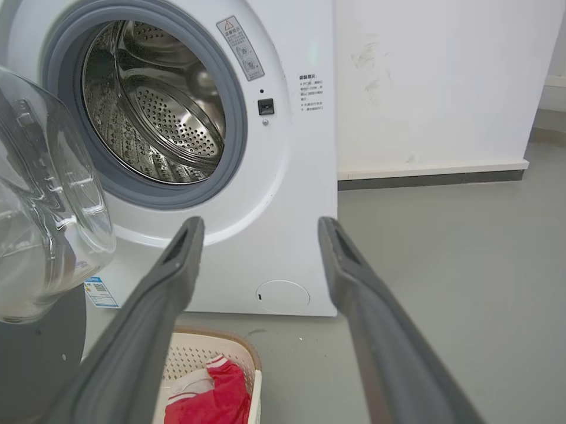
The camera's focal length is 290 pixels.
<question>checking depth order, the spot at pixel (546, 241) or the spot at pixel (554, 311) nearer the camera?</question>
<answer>the spot at pixel (554, 311)</answer>
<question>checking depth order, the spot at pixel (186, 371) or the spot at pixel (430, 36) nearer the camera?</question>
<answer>the spot at pixel (186, 371)</answer>
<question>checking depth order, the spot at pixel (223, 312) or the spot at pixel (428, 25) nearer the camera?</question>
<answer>the spot at pixel (223, 312)</answer>
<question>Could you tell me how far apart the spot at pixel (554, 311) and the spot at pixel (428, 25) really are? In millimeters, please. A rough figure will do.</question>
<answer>approx. 784 millimetres</answer>
